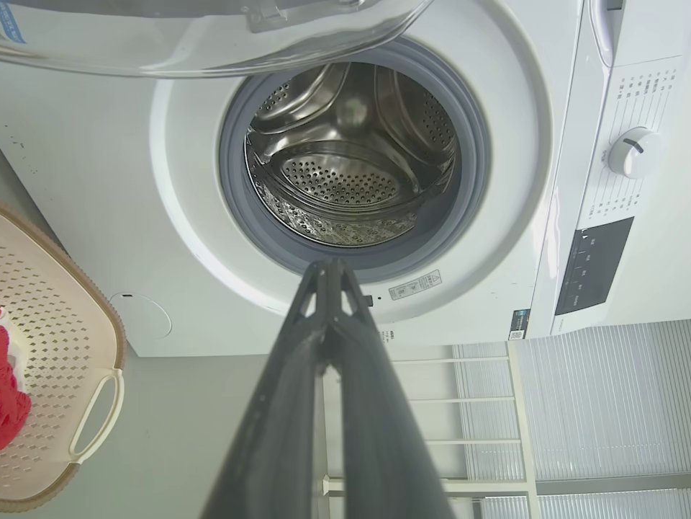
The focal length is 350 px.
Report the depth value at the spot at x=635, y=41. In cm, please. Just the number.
35.2
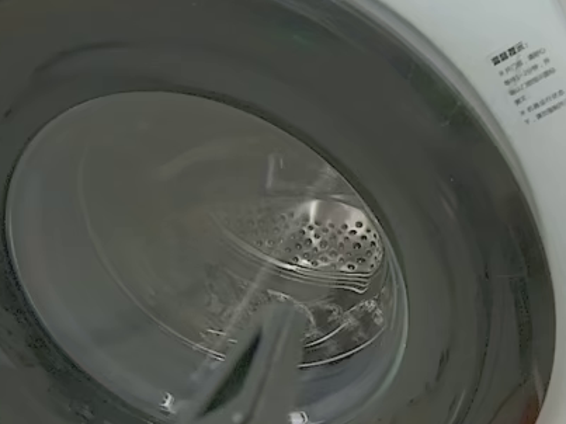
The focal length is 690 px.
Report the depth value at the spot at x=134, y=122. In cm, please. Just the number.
49.4
